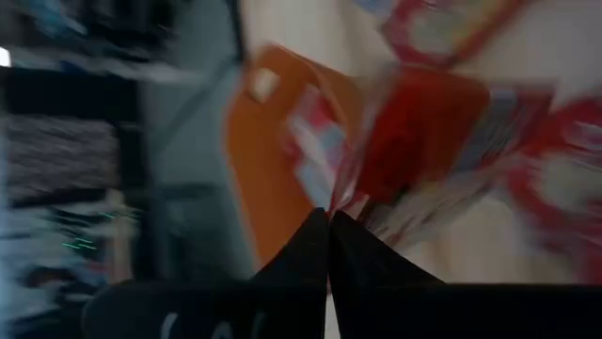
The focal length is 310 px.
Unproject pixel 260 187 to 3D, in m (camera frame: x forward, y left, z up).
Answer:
(0.425, 0.060, -0.021)

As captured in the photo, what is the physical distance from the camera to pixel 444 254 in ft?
1.047

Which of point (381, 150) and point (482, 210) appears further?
point (482, 210)

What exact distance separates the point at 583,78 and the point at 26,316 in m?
3.526

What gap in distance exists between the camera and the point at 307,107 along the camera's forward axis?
0.414 meters

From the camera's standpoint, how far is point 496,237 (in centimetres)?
27.9

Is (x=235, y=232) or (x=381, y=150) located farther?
(x=235, y=232)

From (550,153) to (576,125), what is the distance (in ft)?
0.082

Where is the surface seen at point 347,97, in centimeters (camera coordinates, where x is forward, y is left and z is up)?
(34.3, -5.0, 8.5)

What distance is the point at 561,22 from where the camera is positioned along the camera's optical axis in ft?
0.779

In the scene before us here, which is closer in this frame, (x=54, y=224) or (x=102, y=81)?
(x=54, y=224)

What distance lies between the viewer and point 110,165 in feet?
10.823

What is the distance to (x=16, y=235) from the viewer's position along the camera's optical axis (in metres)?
2.649

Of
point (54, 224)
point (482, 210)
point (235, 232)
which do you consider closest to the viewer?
point (482, 210)

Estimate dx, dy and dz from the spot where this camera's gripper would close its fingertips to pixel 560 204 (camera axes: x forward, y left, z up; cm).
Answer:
(12.2, -18.7, -0.5)

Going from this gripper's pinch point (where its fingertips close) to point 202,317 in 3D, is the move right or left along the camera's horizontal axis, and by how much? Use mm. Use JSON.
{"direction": "left", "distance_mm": 22}

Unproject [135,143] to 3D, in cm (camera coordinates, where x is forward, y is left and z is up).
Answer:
(347.2, 191.6, 33.4)

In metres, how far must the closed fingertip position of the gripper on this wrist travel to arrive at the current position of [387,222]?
0.039

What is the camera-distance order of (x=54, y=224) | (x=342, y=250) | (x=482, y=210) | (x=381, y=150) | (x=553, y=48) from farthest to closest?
(x=54, y=224)
(x=482, y=210)
(x=553, y=48)
(x=381, y=150)
(x=342, y=250)

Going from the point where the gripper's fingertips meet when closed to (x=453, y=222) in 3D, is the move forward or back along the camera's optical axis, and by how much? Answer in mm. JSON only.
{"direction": "forward", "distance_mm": 198}

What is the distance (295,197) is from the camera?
0.441m

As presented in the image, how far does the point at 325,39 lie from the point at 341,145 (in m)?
0.195

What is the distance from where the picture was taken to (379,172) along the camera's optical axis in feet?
0.407

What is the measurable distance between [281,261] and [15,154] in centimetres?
394.9

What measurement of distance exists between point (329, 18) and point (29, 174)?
3682 millimetres

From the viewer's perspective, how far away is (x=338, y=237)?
83mm

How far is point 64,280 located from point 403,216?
341.8 centimetres
